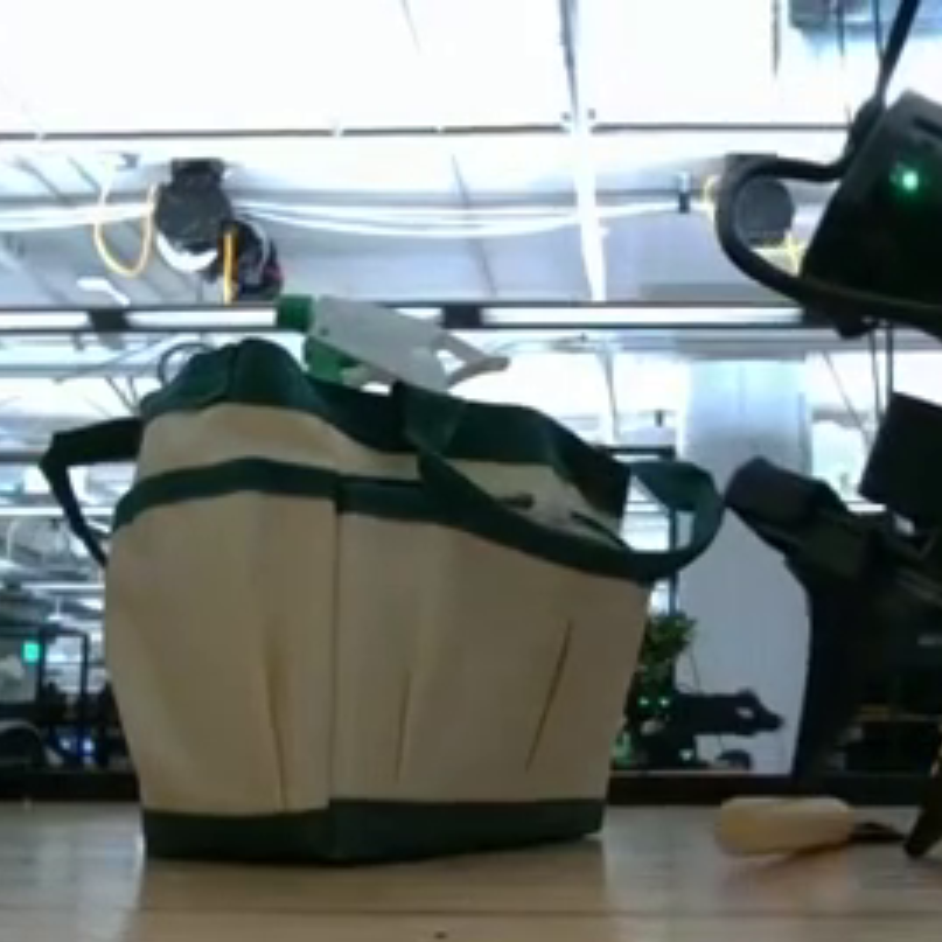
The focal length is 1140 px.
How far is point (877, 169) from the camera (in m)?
0.358
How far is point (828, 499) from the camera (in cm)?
39.1
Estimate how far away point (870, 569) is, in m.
0.384
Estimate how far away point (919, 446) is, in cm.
31.1
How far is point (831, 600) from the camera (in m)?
0.372
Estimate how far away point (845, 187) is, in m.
0.360
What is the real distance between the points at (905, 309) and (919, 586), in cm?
9.1
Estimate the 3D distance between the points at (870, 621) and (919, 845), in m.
0.079
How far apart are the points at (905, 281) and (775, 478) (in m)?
0.075
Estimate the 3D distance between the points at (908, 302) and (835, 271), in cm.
2.6
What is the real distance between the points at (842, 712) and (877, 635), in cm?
3.1
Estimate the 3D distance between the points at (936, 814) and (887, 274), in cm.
17.2
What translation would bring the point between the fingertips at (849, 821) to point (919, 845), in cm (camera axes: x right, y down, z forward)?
1.9, 0.5, -1.7
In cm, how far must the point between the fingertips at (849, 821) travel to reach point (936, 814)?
3.1
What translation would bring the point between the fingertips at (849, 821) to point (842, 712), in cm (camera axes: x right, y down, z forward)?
0.1, -3.4, 2.0
